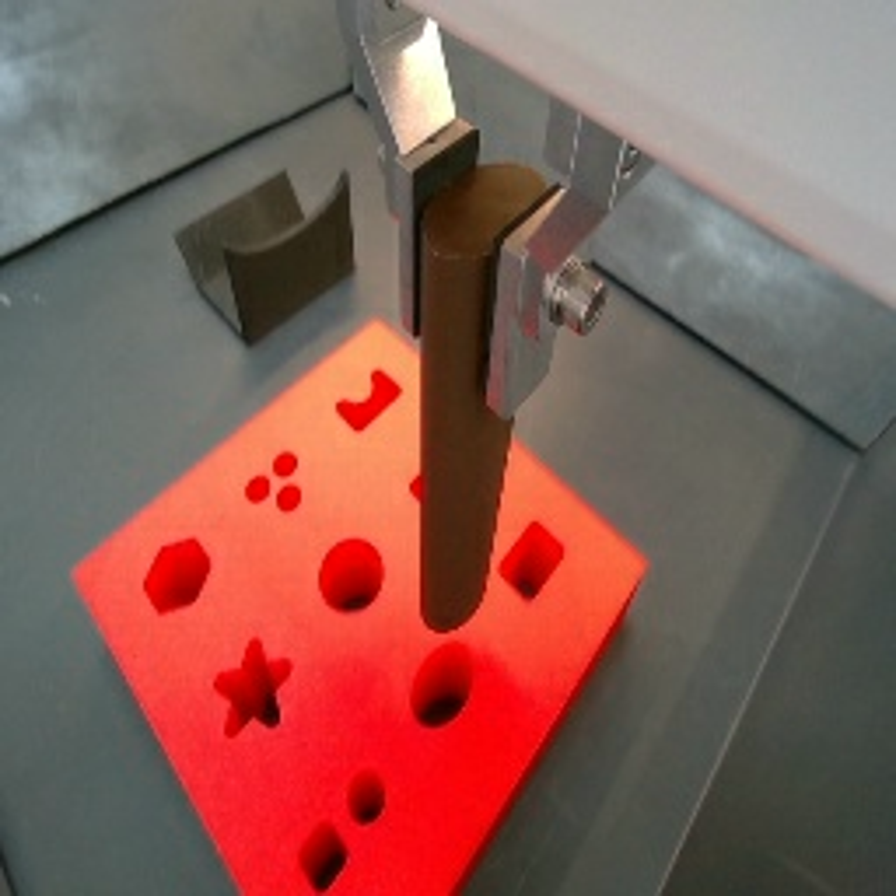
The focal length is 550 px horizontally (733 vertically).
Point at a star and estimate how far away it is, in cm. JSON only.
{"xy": [250, 687], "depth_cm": 28.2}
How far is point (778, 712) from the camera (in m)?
0.288
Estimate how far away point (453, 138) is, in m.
0.123
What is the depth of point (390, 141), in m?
0.118
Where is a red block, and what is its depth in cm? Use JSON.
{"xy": [323, 740], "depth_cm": 25.5}
